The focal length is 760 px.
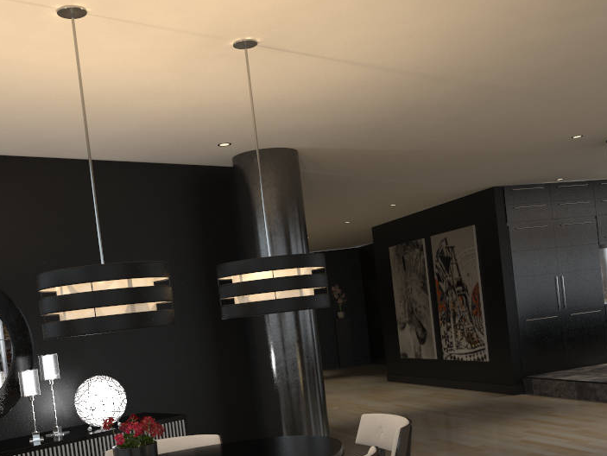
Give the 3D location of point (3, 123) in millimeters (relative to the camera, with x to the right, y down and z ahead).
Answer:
(-1799, -621, 4687)

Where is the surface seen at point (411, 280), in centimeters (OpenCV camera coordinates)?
(173, 84, 1223)

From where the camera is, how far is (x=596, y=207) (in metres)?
10.6

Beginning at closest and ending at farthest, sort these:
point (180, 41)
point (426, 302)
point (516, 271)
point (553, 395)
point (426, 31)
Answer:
point (180, 41) < point (426, 31) < point (553, 395) < point (516, 271) < point (426, 302)

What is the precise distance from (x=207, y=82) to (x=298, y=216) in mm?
2080

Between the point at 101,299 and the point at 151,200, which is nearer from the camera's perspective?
the point at 101,299

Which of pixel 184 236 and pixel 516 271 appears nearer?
pixel 184 236

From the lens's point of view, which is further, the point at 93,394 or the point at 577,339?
the point at 577,339

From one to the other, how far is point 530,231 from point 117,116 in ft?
22.3

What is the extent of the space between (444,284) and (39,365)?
7.17 metres

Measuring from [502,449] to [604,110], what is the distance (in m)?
2.94

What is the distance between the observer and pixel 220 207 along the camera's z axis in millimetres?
6636

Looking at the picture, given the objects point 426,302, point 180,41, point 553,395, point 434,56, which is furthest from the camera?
point 426,302

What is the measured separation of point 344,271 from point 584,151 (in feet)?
32.5

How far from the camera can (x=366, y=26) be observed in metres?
3.85

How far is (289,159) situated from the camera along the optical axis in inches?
249

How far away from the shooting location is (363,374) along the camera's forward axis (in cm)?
1512

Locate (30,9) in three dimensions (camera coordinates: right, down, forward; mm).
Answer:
(-1095, -864, 3199)

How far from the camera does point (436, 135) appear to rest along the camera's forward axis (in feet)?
21.4

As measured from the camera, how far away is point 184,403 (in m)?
6.06

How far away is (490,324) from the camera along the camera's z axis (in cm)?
1029

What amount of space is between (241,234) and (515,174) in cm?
424

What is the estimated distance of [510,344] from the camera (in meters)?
9.88
